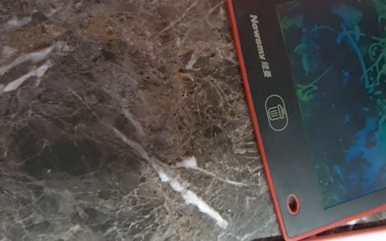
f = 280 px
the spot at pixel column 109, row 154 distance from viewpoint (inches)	6.5
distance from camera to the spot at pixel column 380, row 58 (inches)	6.2
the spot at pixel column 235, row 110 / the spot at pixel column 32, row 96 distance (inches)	4.4
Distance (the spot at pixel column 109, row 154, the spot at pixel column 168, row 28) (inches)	3.0
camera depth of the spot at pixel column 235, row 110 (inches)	6.4
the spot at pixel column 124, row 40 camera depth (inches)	6.5
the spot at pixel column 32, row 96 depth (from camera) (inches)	6.5
